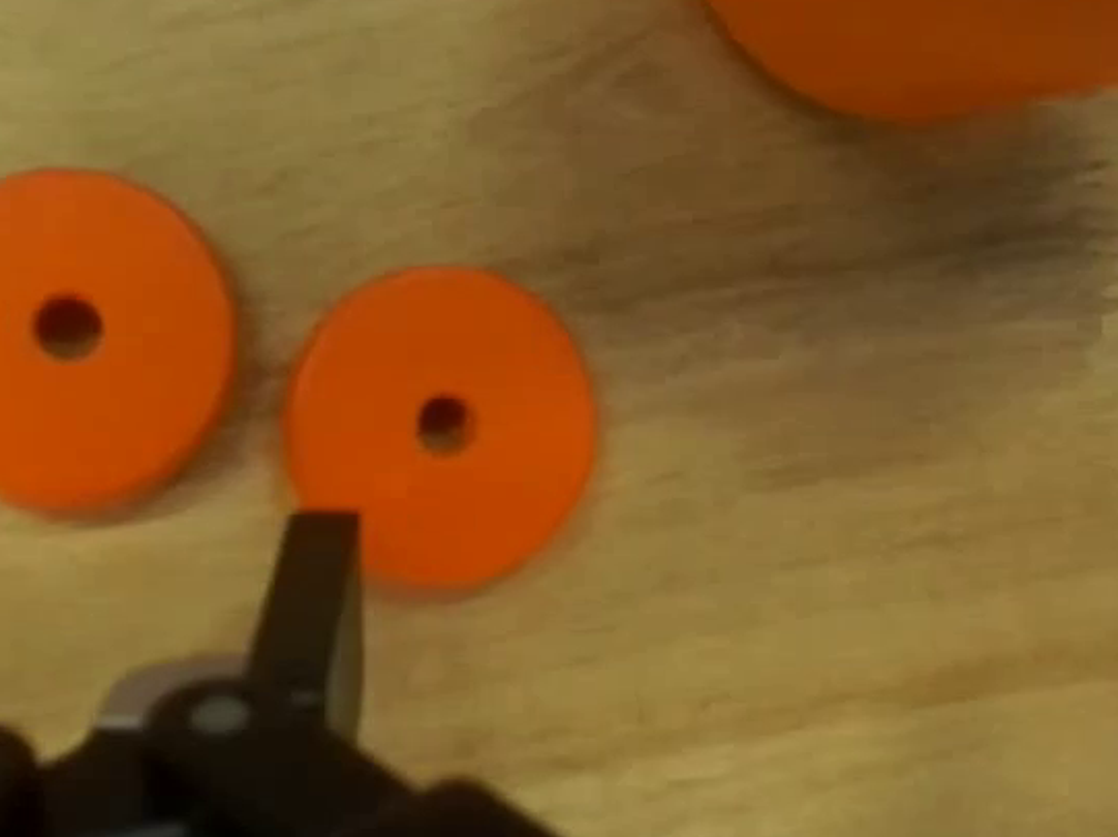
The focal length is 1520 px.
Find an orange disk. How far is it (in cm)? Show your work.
Pixel: (441, 385)
Endpoints: (441, 267), (441, 587)
Size in pixels = 587 − 267 = 320 px
True size ≈ 3.7 cm
Distance from the camera = focal length × true size / size in pixels = 1520 × 3.7 / 320 = 17.6 cm
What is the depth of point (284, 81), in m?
0.180
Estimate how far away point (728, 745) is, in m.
0.190
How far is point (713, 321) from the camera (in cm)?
19.3
